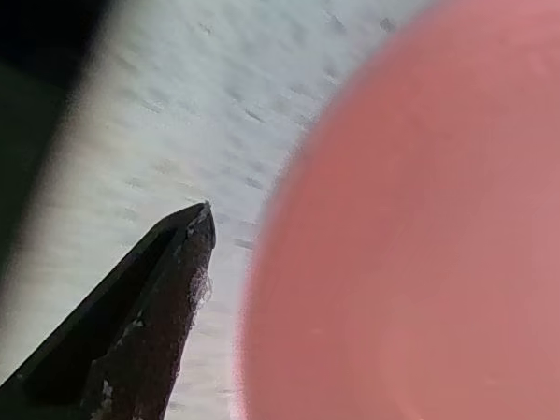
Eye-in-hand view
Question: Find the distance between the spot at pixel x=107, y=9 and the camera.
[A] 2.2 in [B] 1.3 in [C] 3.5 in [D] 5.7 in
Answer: D

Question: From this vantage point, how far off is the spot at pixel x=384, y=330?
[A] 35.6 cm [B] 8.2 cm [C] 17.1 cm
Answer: C

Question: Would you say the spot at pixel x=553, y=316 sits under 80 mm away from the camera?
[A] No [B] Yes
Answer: A

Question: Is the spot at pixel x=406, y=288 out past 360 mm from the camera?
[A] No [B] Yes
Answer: A

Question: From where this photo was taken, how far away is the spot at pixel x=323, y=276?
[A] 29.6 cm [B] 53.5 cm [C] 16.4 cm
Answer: C

